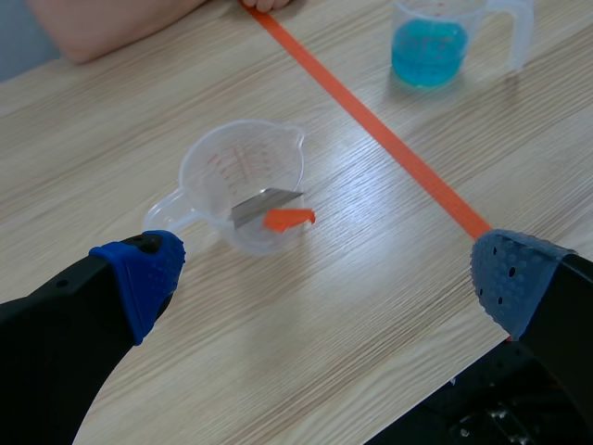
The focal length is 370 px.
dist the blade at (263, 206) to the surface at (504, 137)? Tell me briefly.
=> 245 mm or so.
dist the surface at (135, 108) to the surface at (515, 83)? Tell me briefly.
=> 431 mm or so.
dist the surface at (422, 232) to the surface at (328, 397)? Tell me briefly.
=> 158 mm or so.
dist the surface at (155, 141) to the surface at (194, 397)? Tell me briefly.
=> 274 mm or so.
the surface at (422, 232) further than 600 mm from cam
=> no
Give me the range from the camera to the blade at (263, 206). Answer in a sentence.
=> I'd estimate 346 mm.
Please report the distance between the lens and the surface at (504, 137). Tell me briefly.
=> Roughly 354 mm.
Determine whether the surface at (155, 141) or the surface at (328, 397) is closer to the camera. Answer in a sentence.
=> The surface at (328, 397) is in front.
